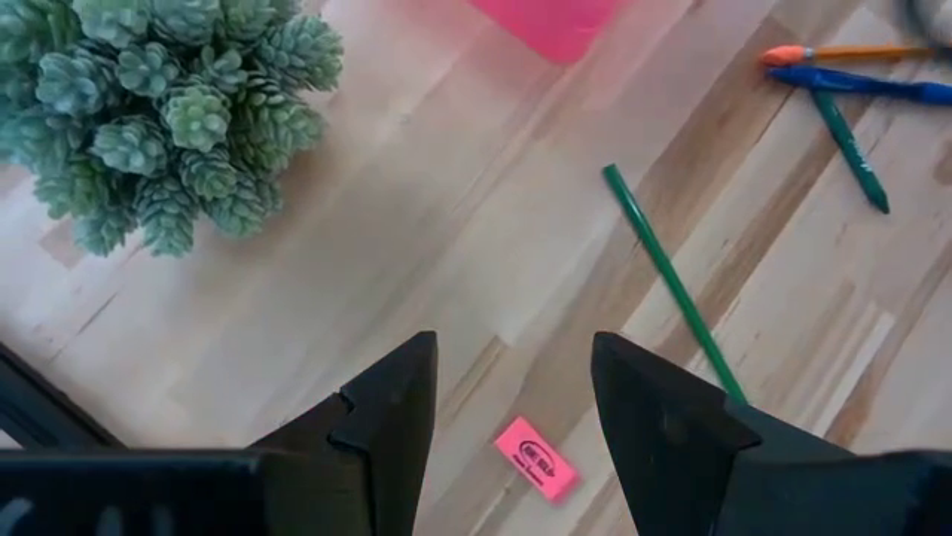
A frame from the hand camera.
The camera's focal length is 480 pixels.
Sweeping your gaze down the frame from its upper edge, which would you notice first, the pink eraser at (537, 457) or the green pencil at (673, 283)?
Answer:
The green pencil.
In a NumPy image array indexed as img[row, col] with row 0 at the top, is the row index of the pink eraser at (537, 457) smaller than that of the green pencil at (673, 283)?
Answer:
No.
